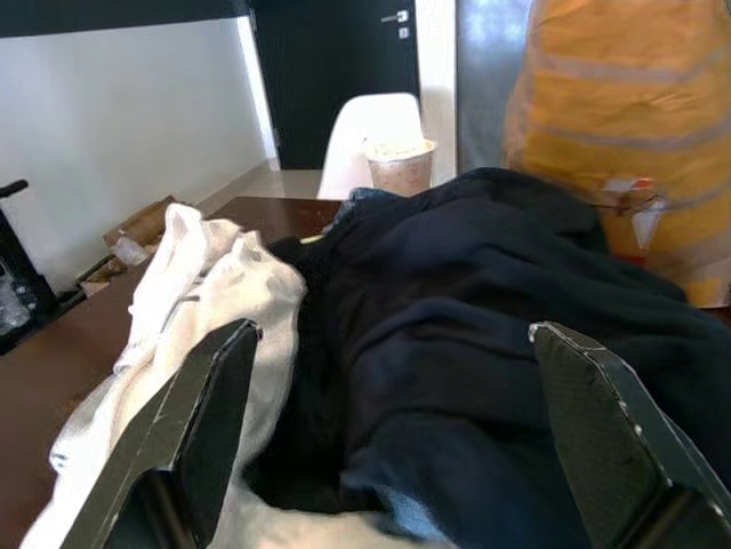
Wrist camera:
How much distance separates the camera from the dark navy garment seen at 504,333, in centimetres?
21.4

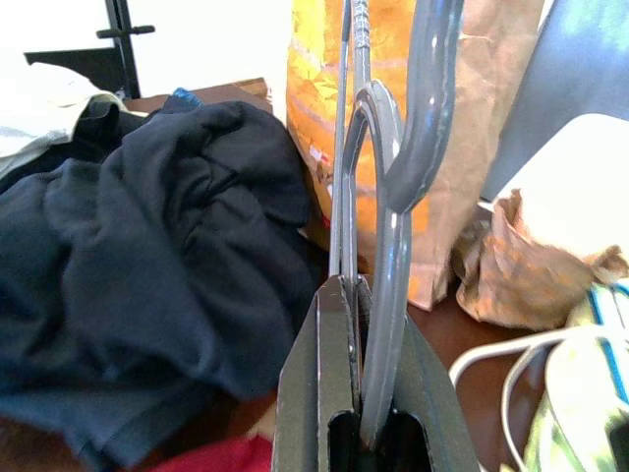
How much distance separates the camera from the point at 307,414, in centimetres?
6.4

